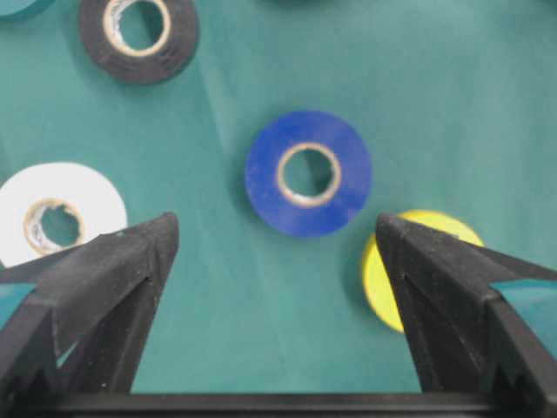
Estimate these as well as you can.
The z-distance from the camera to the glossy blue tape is 34 cm.
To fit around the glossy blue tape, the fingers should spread 7 cm.
